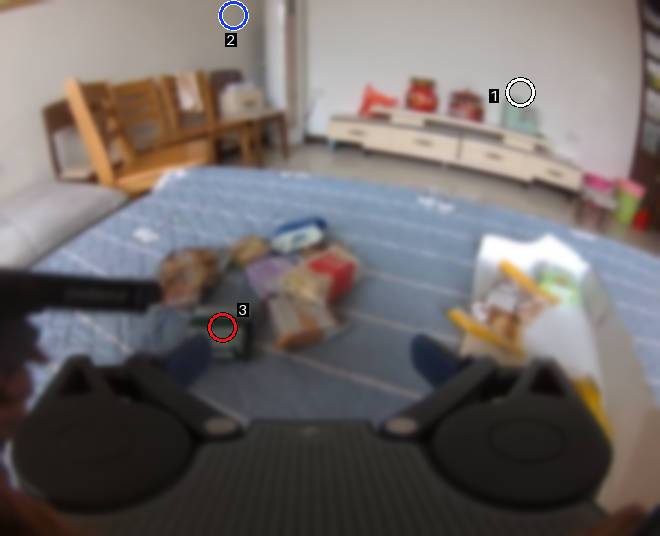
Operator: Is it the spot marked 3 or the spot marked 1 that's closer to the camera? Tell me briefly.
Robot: That's the spot marked 3.
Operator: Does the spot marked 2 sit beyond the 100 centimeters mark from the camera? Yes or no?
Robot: yes
